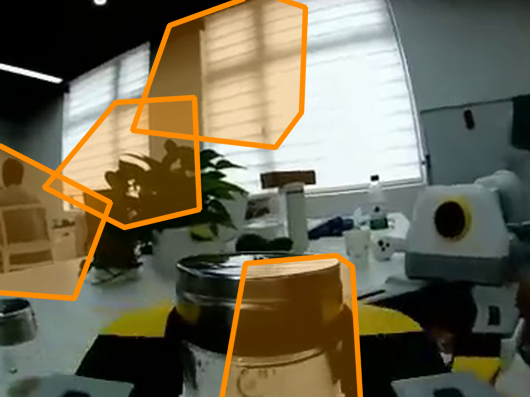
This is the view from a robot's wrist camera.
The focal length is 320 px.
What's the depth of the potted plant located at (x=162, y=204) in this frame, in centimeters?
Depth: 79 cm.

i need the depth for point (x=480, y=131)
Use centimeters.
Maybe 157 cm.

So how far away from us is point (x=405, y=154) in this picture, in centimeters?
It's roughly 206 cm from the lens.

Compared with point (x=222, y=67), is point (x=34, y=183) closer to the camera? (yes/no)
No

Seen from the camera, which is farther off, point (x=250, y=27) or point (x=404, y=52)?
That's point (x=250, y=27).

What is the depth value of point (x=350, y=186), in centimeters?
220 cm from the camera.

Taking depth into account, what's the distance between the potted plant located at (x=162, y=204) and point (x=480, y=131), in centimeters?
Roughly 182 cm in a straight line.

